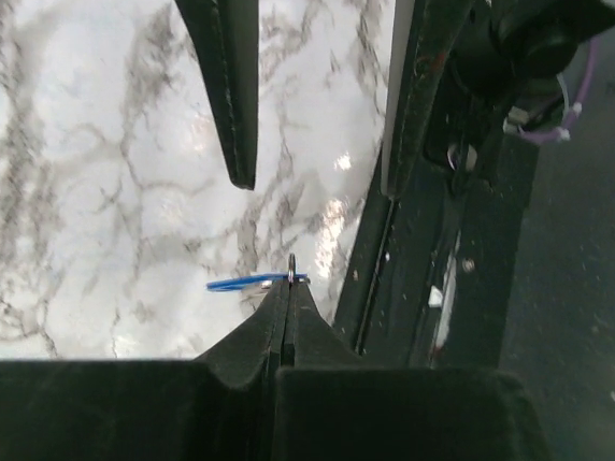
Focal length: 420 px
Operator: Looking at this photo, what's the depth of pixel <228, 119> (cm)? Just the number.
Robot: 10.3
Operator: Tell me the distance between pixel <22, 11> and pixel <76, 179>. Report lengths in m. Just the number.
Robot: 0.140
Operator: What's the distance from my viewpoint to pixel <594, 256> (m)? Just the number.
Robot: 0.403
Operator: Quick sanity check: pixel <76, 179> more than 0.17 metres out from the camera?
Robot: Yes.
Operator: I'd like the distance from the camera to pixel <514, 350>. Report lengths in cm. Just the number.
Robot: 36.7
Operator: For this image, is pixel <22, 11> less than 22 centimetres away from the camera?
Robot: No.
